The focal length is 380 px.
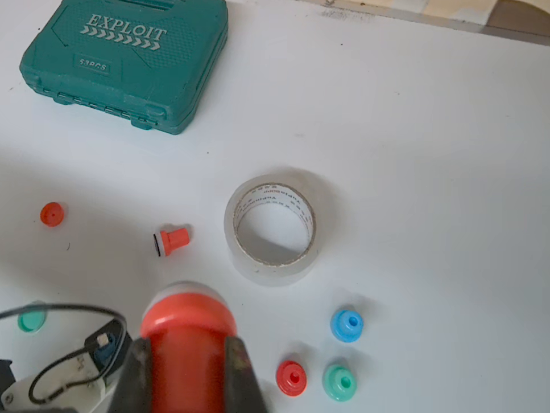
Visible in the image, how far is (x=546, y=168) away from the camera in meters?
0.485

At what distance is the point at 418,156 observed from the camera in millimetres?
480

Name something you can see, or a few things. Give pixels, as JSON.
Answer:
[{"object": "red stamp", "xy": [185, 317]}]

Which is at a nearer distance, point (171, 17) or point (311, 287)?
point (311, 287)

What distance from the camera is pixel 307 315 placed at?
0.407m

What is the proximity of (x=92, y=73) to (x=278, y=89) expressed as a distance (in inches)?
9.56

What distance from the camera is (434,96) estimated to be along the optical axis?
1.678 feet

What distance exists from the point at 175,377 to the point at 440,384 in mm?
370

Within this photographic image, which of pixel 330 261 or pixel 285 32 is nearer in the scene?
pixel 330 261

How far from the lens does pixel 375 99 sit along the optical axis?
504mm

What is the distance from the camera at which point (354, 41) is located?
0.539 meters

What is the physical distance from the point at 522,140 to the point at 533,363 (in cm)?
21.9

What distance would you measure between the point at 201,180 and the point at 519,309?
0.323 meters

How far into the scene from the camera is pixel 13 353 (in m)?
0.363

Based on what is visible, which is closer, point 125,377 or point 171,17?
point 125,377

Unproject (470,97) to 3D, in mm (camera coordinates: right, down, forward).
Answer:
(227, -127, 514)

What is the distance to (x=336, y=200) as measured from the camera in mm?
452

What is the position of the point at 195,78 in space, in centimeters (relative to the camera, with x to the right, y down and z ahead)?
(-9.8, -14.8, 45.1)
